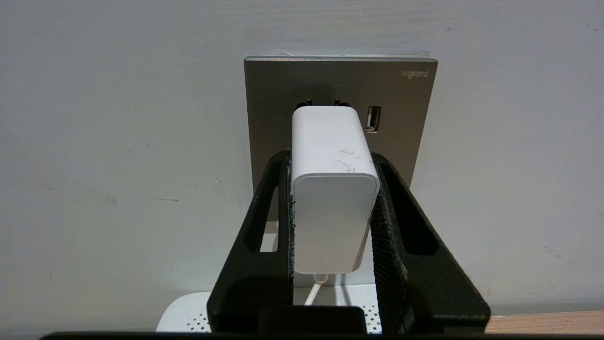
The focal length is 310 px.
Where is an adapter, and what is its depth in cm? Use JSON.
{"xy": [332, 189], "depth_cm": 11.1}
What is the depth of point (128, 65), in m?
0.141
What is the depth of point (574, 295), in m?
0.244
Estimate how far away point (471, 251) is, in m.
0.213
